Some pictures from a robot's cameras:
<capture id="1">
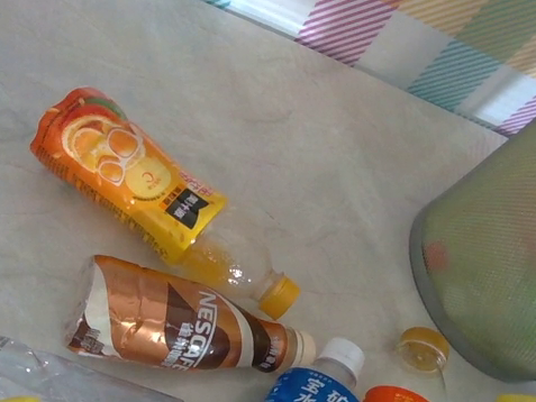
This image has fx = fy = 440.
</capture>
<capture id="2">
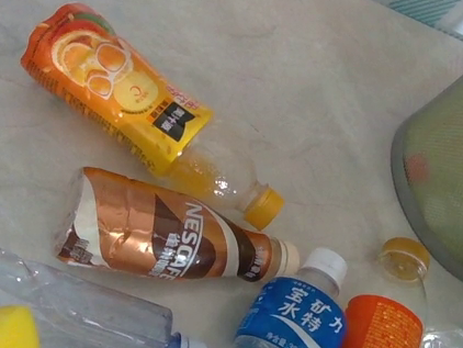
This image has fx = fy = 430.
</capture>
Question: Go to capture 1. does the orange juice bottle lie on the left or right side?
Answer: left

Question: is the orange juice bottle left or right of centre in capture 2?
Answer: left

